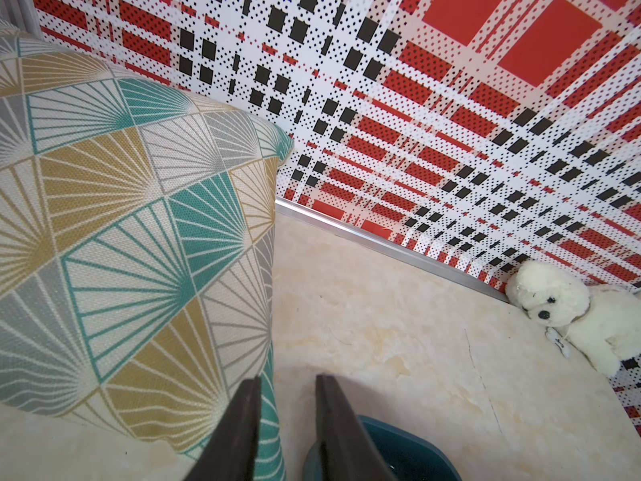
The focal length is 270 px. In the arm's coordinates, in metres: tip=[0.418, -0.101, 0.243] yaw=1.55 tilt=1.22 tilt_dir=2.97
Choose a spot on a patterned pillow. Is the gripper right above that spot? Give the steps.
Patterned pillow: at (64, 229)
Going straight down, the gripper lands at: (197, 455)
Gap right in the image ≈ -0.120 m
Gap up in the image ≈ 0.089 m
Image right, in the arm's axes = (cos(yaw), sin(yaw)) = (cos(1.55), sin(1.55)) = (0.021, 1.000)
Image up, in the arm's axes = (-sin(yaw), cos(yaw)) = (-1.000, 0.021)
Move = gap right * image right + gap up * image up = -0.120 * (0.021, 1.000) + 0.089 * (-1.000, 0.021) = (-0.092, -0.118) m
New position = tip + move = (0.418, -0.101) + (-0.092, -0.118) = (0.326, -0.219) m
Distance to move = sqrt((-0.092)^2 + (-0.118)^2) = 0.150 m
Lined up (within 0.02 m)? 0.150 >= 0.02, so no
